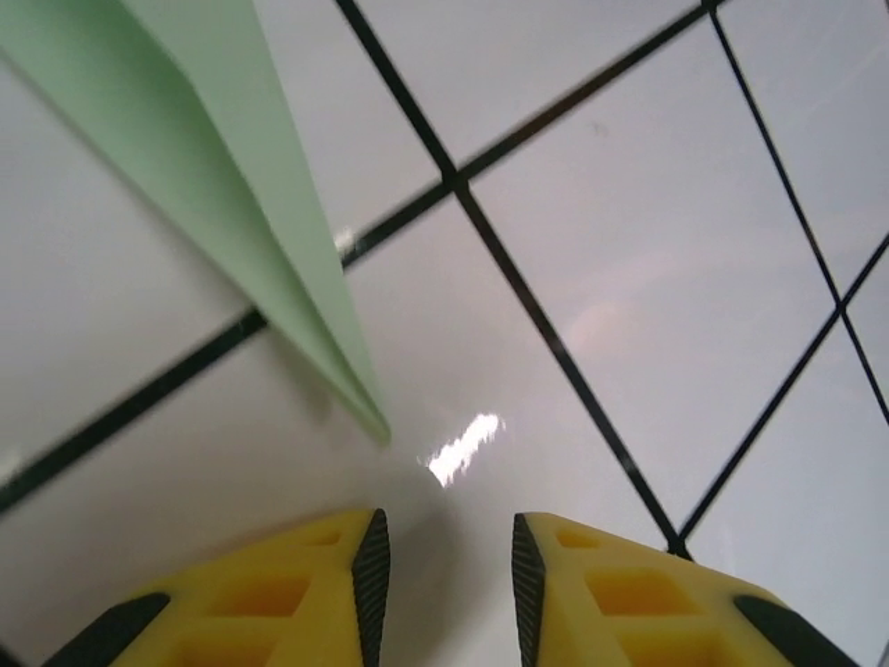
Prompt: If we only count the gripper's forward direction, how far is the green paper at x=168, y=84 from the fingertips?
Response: I'd say 2.3 centimetres.

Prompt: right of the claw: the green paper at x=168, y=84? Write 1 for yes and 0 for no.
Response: 0

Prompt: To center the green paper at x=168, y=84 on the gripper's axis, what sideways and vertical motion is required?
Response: Go 4.3 centimetres to the left and 7.0 centimetres up.

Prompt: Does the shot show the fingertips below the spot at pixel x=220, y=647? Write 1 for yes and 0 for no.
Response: 0.

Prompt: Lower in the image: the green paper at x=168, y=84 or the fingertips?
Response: In the image, the fingertips appear lower than the green paper at x=168, y=84.

